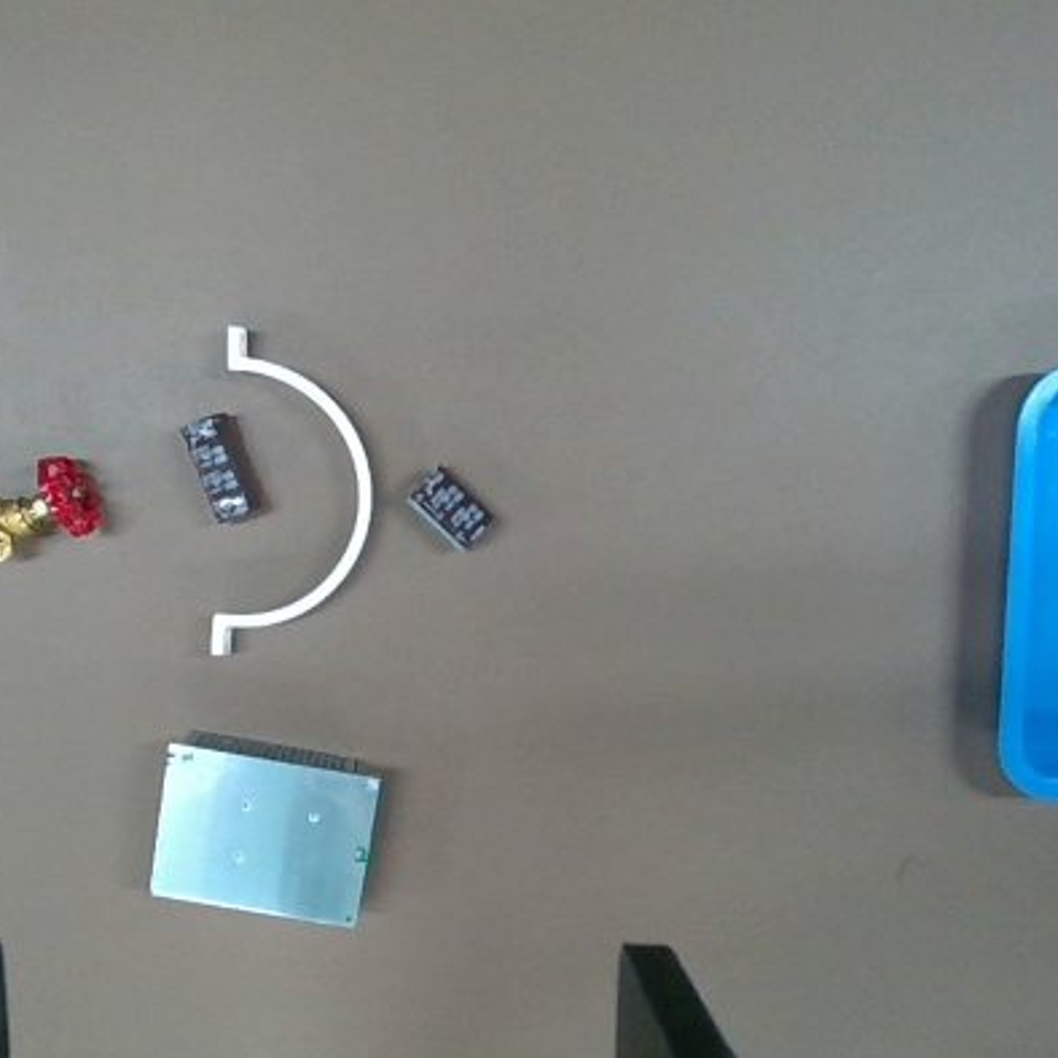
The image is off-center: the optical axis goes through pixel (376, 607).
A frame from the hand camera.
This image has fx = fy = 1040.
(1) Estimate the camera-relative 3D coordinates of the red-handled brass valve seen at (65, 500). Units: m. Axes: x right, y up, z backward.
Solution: (-0.181, 0.062, -0.607)
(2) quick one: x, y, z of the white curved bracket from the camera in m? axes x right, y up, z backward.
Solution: (-0.081, 0.147, -0.621)
